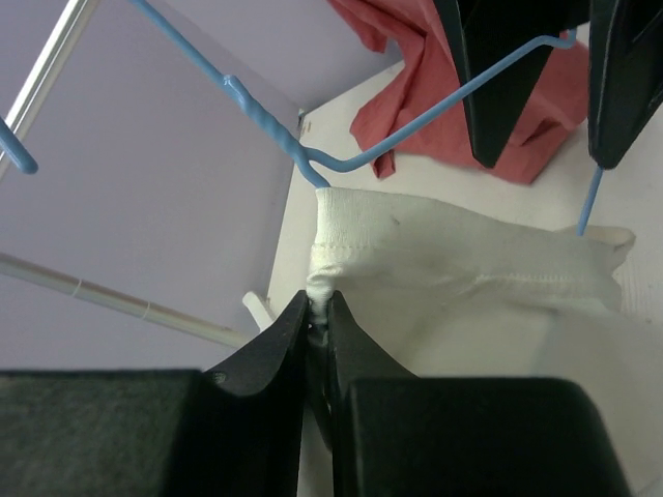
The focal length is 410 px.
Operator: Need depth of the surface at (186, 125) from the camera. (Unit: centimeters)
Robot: The surface at (186, 125) sits about 75.6 centimeters away.
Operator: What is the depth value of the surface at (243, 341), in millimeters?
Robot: 581 millimeters or so.
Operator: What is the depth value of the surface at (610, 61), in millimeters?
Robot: Around 123 millimeters.
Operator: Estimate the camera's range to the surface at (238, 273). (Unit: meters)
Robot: Around 0.783 meters.
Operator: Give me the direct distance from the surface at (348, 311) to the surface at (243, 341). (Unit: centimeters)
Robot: Best guess: 49.7 centimeters.
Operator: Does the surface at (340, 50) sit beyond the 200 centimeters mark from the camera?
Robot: nope
